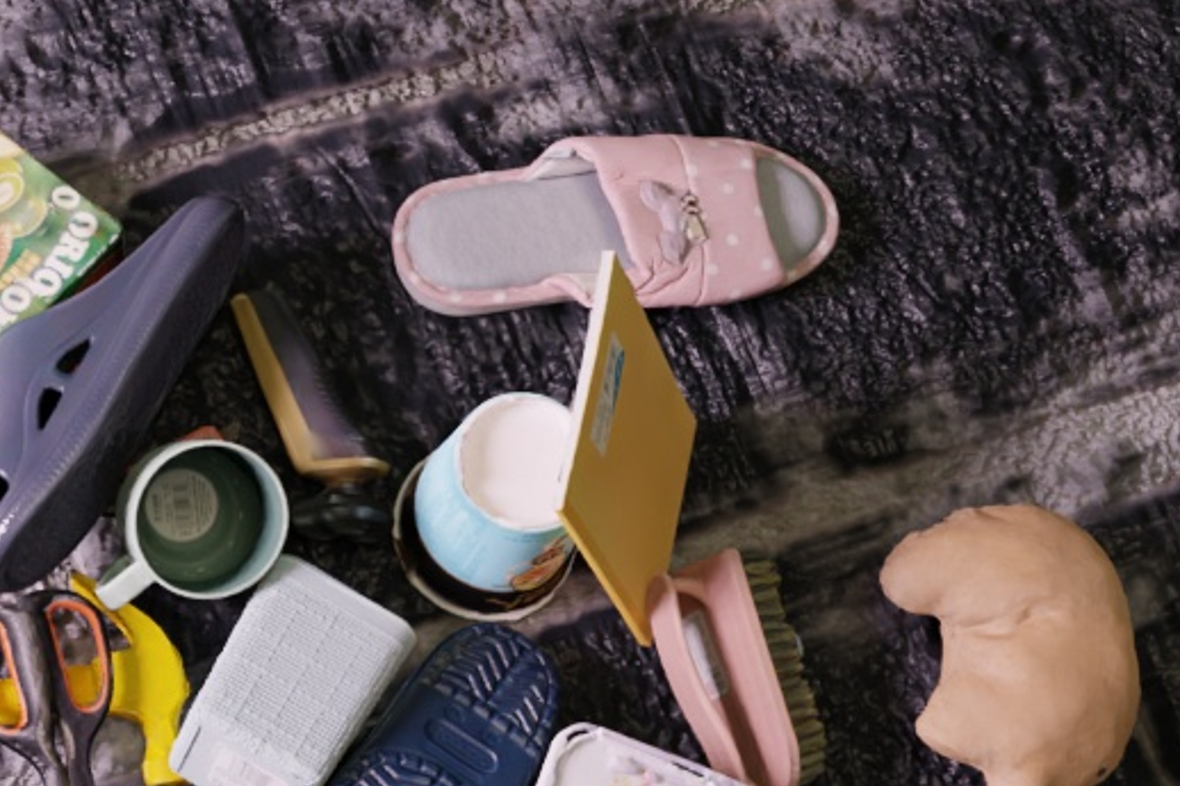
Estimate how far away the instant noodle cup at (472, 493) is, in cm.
116.0
